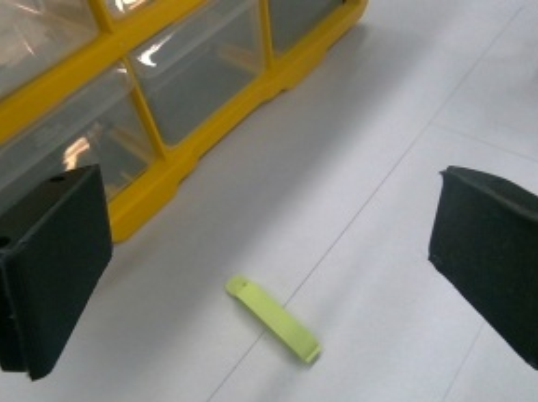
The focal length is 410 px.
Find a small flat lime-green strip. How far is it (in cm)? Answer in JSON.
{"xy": [274, 319], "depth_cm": 22.3}
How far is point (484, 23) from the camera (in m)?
0.372
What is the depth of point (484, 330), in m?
0.214
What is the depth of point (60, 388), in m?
0.227
